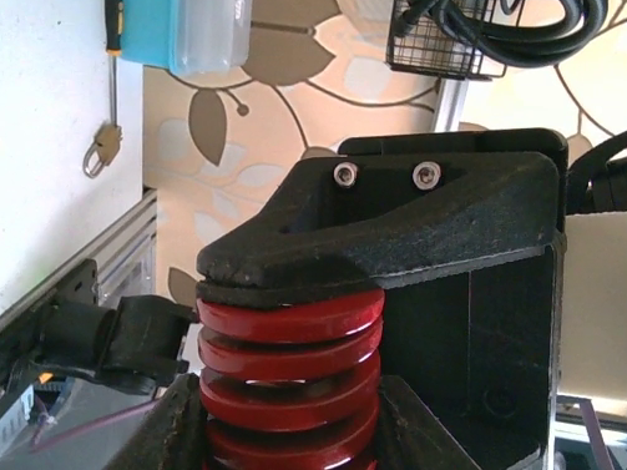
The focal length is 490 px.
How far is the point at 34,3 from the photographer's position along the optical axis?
0.38 metres

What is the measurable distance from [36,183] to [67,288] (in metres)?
0.12

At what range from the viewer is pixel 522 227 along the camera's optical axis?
0.10 meters

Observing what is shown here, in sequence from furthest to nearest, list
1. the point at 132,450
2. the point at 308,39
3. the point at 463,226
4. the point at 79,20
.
the point at 308,39, the point at 79,20, the point at 463,226, the point at 132,450

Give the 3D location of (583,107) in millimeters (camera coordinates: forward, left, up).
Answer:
(655, -359, 169)

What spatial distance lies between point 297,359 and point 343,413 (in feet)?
0.04

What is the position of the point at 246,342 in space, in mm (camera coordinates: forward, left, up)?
(75, 11, -17)

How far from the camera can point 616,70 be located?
635 millimetres

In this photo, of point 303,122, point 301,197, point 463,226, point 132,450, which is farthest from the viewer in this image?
point 303,122

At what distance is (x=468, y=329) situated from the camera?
12.0 cm

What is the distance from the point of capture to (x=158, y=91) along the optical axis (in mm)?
686

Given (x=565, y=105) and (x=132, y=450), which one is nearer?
(x=132, y=450)

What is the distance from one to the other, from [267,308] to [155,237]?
749mm

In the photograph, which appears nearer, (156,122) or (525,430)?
(525,430)

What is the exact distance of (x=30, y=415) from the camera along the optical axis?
47.5 centimetres

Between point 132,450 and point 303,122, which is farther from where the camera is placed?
point 303,122

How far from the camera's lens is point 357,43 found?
0.64 m

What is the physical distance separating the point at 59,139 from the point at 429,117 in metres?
0.46

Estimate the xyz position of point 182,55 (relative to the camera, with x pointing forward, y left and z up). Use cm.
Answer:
(52.9, 14.5, 19.8)

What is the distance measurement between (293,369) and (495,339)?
6.6cm

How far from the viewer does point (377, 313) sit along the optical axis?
80mm

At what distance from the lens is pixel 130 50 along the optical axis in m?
0.53

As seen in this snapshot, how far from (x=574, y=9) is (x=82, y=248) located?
0.56 meters
